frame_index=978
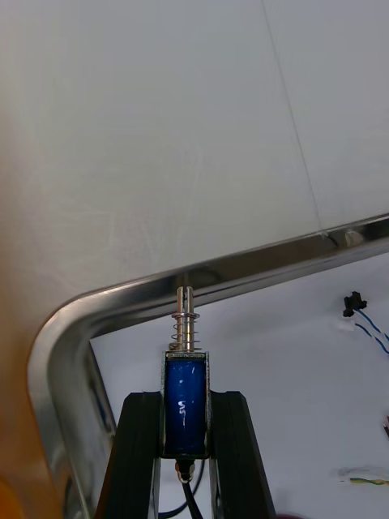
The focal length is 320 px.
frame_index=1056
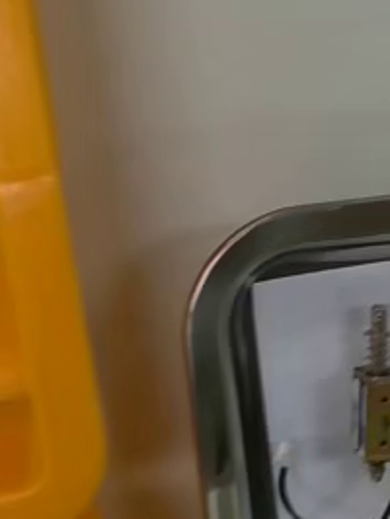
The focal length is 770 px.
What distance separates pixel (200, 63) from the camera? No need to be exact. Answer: 25 cm
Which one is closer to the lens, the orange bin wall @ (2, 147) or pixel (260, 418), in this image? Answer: the orange bin wall @ (2, 147)
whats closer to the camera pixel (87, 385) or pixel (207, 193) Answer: pixel (87, 385)
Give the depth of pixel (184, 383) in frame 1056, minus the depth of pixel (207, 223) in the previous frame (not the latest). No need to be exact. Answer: 9 cm
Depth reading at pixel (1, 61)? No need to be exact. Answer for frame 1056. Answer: 18 cm
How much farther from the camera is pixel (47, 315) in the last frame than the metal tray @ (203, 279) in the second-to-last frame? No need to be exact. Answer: 5 cm
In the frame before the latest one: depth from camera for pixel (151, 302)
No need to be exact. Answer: 14 cm
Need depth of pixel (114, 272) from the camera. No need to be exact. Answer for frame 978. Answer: 17 cm
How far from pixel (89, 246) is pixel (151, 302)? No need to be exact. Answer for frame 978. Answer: 5 cm
